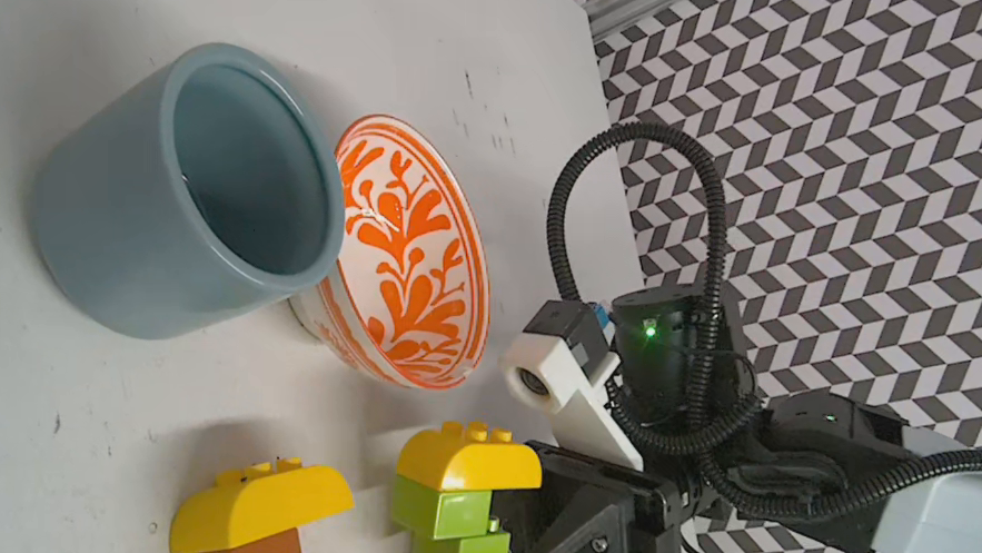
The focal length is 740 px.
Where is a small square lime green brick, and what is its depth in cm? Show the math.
Location: (435, 513)
Endpoints: (390, 503), (490, 519)
Size in pixels = sqrt((490 - 390)**2 + (519 - 503)**2) = 101 px
True size ~ 4.6 cm
Depth = focal length * true size / size in pixels = 740 * 4.6 / 101 = 33.7 cm
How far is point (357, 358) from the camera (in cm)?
31.0
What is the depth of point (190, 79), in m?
0.23
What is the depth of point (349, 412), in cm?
37.1
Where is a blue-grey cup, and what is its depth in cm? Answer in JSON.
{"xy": [227, 194], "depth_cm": 28.3}
